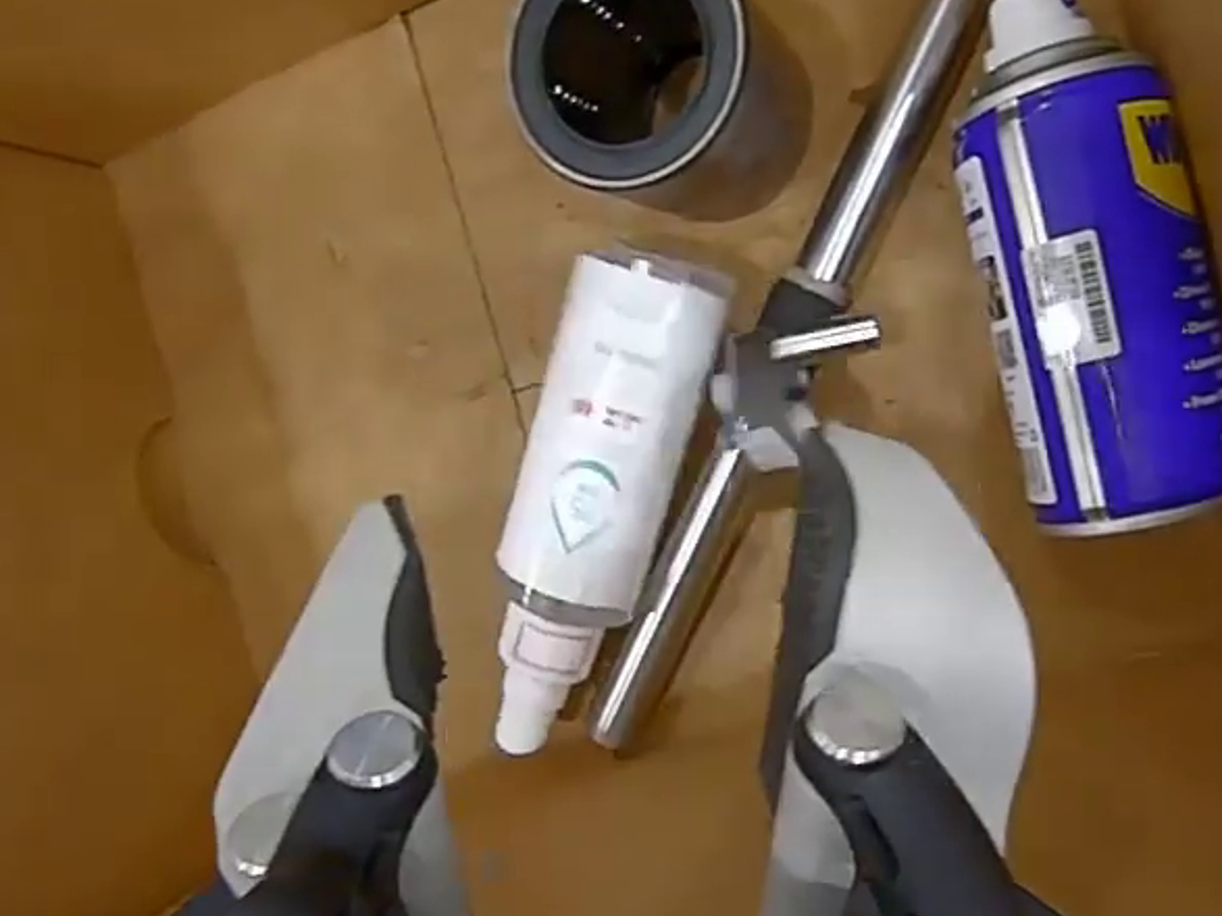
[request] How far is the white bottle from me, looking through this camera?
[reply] Approximately 9.3 inches.
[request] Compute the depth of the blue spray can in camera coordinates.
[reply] Approximately 7.9 inches.
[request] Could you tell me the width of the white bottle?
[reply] Approximately 1.5 inches.
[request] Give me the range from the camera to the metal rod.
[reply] Approximately 9.4 inches.
